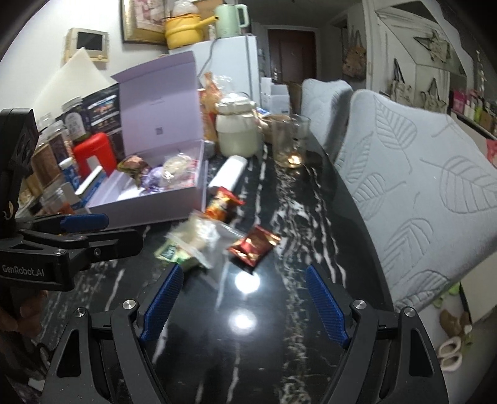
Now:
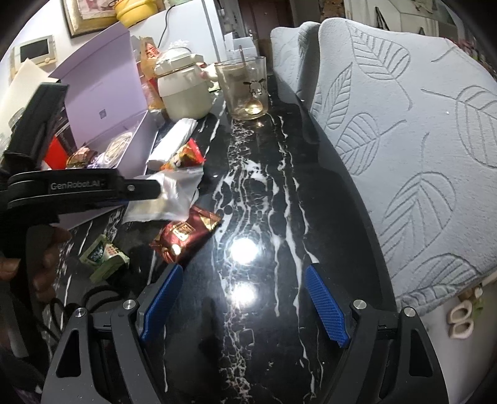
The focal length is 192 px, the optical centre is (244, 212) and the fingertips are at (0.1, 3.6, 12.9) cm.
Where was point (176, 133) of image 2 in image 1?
[231, 167]
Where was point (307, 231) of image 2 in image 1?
[337, 252]
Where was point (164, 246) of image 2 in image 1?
[242, 252]
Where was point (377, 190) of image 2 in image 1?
[380, 231]
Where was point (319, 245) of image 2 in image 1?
[345, 262]
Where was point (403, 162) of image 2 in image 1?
[400, 211]
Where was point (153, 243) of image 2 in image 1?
[230, 249]
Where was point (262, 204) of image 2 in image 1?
[307, 233]
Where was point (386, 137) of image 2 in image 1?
[390, 193]
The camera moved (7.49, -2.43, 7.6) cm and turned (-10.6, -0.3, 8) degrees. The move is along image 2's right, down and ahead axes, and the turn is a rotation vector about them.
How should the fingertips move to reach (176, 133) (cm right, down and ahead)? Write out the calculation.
Match in image 1: (231, 167)
Lens distortion: too large to triangulate
Estimated depth ~ 29.3 cm
Right of the camera ~ -11.7 cm
Down from the camera ~ -13.5 cm
From the fingertips = (right, down, depth) - fingertips = (-11.7, -13.5, 29.3) - (0.1, 3.6, 12.9) = (-11.8, -17.1, 16.4) cm
Between the fingers? no
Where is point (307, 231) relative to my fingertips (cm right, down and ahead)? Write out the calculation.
Match in image 1: (337, 252)
Lens distortion: too large to triangulate
Estimated depth ~ 16.4 cm
Right of the camera ~ 5.6 cm
Down from the camera ~ 1.7 cm
From the fingertips = (right, down, depth) - fingertips = (5.6, 1.7, 16.4) - (0.1, 3.6, 12.9) = (5.5, -1.9, 3.5) cm
Between the fingers? no
